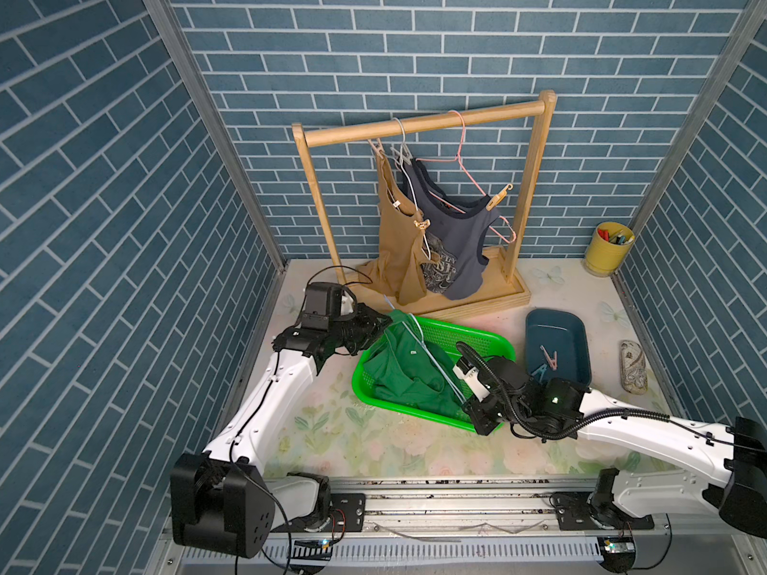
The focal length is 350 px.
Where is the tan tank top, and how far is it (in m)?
(403, 270), 0.944 m
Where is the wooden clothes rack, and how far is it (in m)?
(512, 290), 1.156 m
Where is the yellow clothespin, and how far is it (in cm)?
(494, 201), 77.1 cm
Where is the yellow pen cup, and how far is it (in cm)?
(610, 241), 115.6 cm
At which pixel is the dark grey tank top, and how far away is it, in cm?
(454, 258), 100.1 cm
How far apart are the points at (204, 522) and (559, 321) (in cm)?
87.8
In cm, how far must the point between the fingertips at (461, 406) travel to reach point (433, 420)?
7.3
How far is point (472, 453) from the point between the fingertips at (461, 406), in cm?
15.2
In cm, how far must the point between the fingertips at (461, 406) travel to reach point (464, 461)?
15.7
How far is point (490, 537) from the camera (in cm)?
72.8
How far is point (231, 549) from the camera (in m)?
0.41
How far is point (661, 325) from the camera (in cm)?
103.1
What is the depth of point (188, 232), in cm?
80.5
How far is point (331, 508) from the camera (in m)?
0.74
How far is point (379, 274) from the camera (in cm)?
110.7
